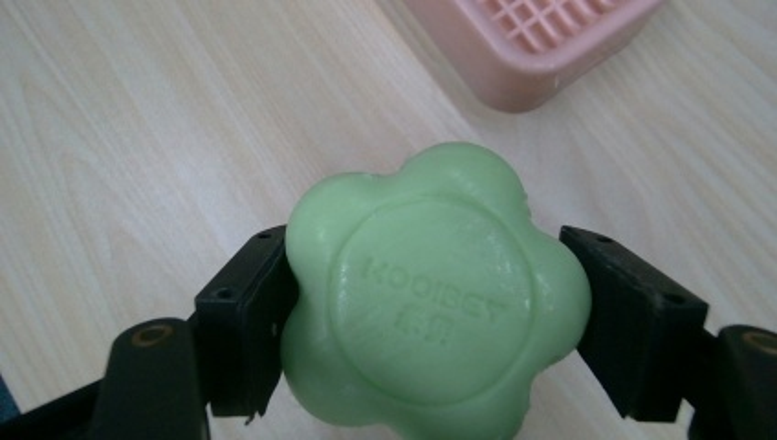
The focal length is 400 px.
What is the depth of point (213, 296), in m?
0.066
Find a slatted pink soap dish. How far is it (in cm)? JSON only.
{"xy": [484, 32], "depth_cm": 14.4}
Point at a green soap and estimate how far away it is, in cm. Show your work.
Location: (444, 307)
Edges: (301, 285), (588, 296)
Size in pixels = √((588 − 301)² + (296 − 285)²) = 287 px
True size ≈ 5.4 cm
Depth = focal length × true size ÷ size in pixels = 400 × 5.4 ÷ 287 = 7.5 cm
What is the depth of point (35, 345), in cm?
16.8
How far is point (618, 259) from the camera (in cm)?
7.9
